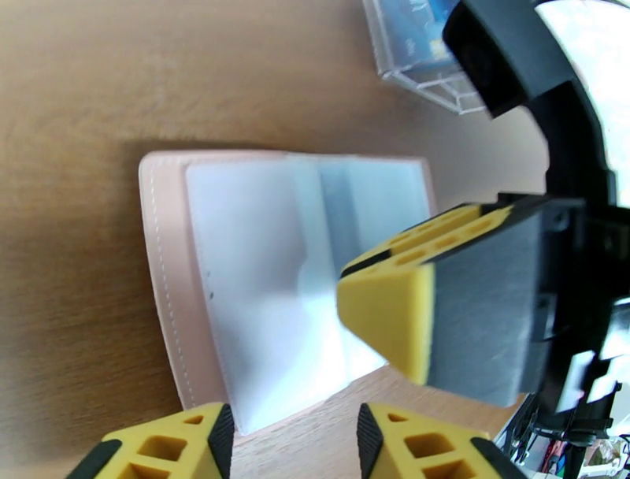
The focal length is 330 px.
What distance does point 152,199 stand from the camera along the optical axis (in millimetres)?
105

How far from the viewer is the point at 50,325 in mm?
84

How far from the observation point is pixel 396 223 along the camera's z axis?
16.2 cm

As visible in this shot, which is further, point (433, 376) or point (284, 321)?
point (284, 321)

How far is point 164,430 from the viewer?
0.225 ft

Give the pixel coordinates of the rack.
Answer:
(441, 83)

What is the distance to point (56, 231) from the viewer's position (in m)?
0.086

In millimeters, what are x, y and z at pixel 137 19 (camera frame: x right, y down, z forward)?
(-68, -95, 98)

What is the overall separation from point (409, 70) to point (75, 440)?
0.243 metres

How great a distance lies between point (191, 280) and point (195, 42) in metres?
0.097

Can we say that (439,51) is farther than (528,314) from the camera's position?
Yes

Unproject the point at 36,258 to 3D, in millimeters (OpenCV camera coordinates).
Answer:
(-87, 4, 82)

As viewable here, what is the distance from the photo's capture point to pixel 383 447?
6.8 cm

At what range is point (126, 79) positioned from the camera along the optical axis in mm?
98

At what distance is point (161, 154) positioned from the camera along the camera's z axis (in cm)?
10.6

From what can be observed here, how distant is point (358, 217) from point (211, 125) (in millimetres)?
76
